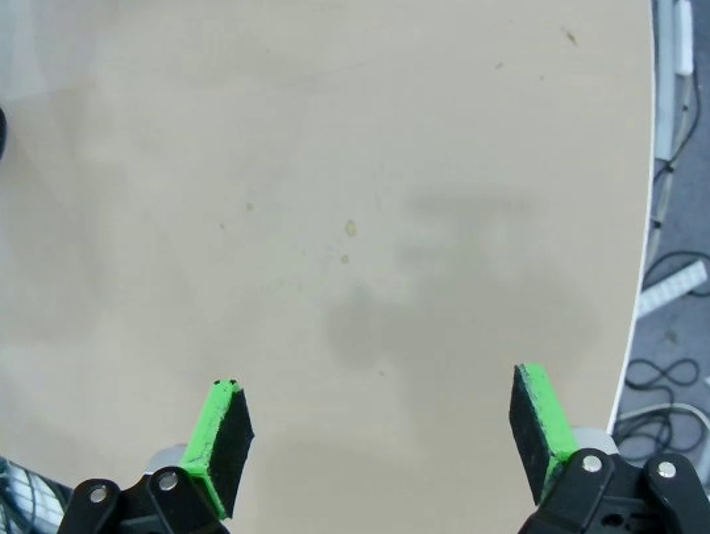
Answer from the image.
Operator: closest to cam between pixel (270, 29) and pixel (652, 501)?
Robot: pixel (652, 501)
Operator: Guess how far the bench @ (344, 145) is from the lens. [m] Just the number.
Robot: 0.343
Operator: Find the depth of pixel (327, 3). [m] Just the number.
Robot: 0.336
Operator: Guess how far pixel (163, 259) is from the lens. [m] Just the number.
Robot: 0.363
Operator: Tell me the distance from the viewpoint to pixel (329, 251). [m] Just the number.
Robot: 0.349
